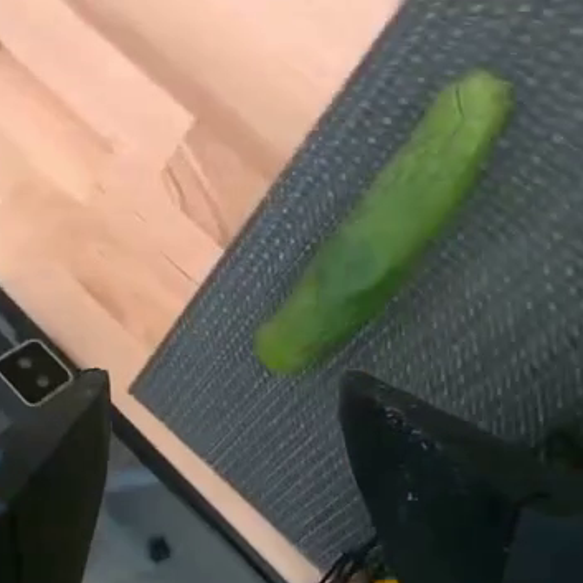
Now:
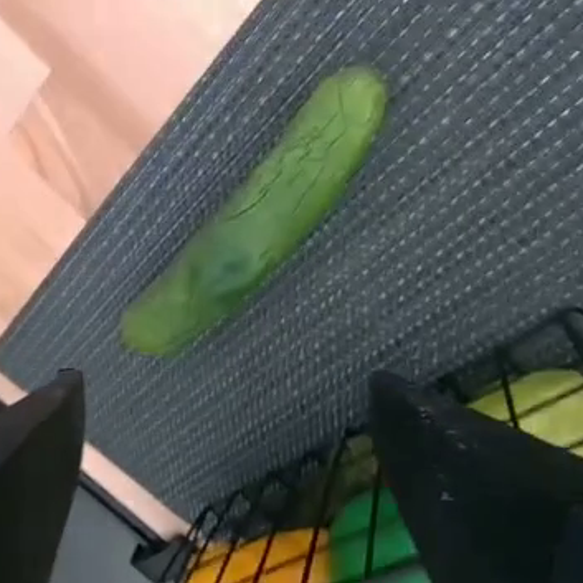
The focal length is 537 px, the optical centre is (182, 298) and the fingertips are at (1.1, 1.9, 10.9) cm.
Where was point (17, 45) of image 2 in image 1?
[167, 101]
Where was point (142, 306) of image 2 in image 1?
[274, 323]
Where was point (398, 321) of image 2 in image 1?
[551, 332]
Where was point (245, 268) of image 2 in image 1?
[372, 268]
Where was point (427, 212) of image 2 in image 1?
[572, 210]
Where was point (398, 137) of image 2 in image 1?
[531, 137]
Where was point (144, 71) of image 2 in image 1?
[277, 114]
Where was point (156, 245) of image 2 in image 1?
[289, 268]
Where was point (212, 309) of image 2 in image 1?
[343, 322]
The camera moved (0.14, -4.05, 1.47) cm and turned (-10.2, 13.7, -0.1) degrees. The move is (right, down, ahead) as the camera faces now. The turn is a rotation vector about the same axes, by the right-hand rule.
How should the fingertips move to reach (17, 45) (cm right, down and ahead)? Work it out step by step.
Match in image 1: (167, 101)
Lens distortion: small
Without the rotation = (167, 101) rotated by (10.2, -13.7, 0.1) degrees = (28, -27)
Disparity in y = -27 - 45 = -72 px
Pixels from centre = -27 - 298 = -325 px
Depth = (focal length * move down - pixels from centre * move ahead) / disparity = (537 * (-4.05) - (-325) * 1.47) / (-72) = (-2174.85 - (-477.75)) / (-72) = -1697.1 / (-72) = 23.6 cm
Right of the camera ~ -7.3 cm
Down from the camera ~ -11.2 cm
Offset = (right, down, depth) - fingertips = (-7.3, -11.2, 23.6) - (1.1, 1.9, 10.9) = (-8.4, -13.1, 12.7) cm
Would the fingertips close on that exact spot? no
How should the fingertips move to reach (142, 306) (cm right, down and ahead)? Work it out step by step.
Match in image 1: (274, 323)
Lens distortion: small
Without the rotation = (274, 323) rotated by (10.2, -13.7, 0.1) degrees = (145, 227)
Disparity in y = 227 - 306 = -79 px
Pixels from centre = 227 - 298 = -71 px
Depth = (focal length * move down - pixels from centre * move ahead) / disparity = (537 * (-4.05) - (-71) * 1.47) / (-79) = (-2174.85 - (-104.37)) / (-79) = -2070.48 / (-79) = 26.2 cm
Right of the camera = (x - centre x) * depth / focal length = (142 - 182) * 26.2 / 537 = -2.0 cm
Down from the camera = (y - centre y) * depth / focal length = (306 - 298) * 26.2 / 537 = 0.4 cm
Offset = (right, down, depth) - fingertips = (-2.0, 0.4, 26.2) - (1.1, 1.9, 10.9) = (-3.1, -1.5, 15.3) cm
Would the fingertips close on that exact spot? no
